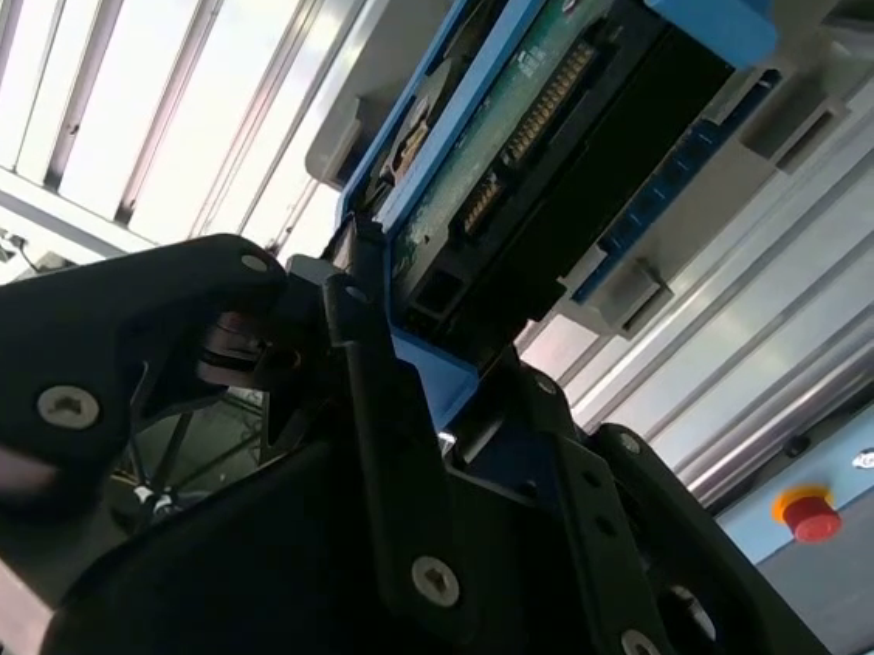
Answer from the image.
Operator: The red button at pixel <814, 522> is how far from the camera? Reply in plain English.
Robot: From where the picture was taken, the red button at pixel <814, 522> is about 37.8 centimetres away.
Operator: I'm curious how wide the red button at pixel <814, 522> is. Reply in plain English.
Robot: The physical width of the red button at pixel <814, 522> comes out to 2.8 centimetres.
